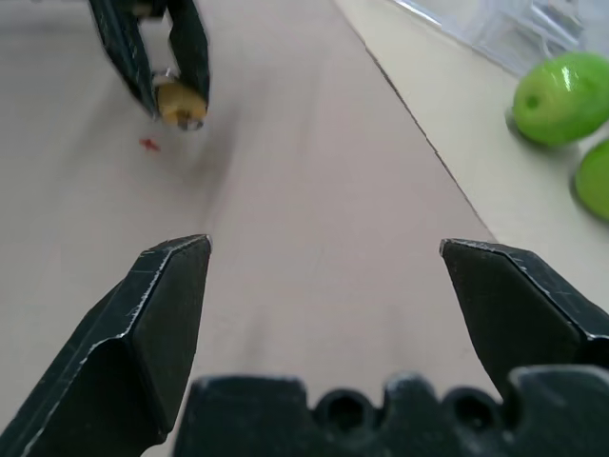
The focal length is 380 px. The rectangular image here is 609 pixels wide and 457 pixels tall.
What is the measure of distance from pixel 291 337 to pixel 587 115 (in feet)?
0.931

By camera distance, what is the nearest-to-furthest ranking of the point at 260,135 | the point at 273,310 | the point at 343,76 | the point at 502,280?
the point at 502,280
the point at 273,310
the point at 260,135
the point at 343,76

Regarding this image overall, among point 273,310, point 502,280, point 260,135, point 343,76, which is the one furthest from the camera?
point 343,76

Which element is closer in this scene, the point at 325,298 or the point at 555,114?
the point at 325,298

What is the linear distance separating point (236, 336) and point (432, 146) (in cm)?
21.8

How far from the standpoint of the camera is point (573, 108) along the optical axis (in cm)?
28.4

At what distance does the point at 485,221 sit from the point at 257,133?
6.86 inches

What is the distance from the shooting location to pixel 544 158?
33.4 centimetres

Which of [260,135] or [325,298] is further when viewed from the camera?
[260,135]

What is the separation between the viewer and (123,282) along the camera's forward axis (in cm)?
6.9

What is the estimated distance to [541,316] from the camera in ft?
0.214

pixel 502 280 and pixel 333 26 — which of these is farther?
pixel 333 26

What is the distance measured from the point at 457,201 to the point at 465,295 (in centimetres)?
20.3

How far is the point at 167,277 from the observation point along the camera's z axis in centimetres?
7.2

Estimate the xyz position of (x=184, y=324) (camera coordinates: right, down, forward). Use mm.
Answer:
(-25, 20, 79)

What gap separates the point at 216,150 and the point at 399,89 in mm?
181

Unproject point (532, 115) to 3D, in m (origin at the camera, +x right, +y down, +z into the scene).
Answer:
(0.189, -0.091, 0.301)

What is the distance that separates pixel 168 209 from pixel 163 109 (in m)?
0.053

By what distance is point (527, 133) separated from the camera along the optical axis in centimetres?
31.4

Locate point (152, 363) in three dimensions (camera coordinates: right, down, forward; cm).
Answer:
(-2.5, 2.3, 6.3)

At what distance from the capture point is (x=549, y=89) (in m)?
0.289

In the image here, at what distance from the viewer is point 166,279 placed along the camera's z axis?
7.1 cm

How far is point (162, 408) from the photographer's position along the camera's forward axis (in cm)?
6.6
